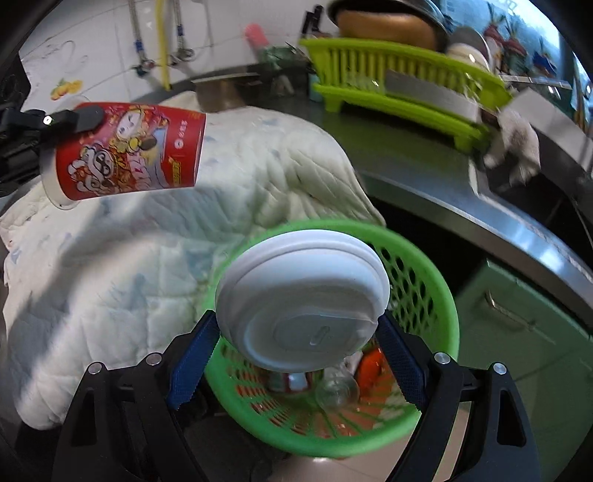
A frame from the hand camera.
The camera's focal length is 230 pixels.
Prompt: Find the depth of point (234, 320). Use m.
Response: 0.095

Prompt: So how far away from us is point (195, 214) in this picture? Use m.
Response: 0.228

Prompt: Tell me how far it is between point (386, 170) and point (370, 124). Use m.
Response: 0.192

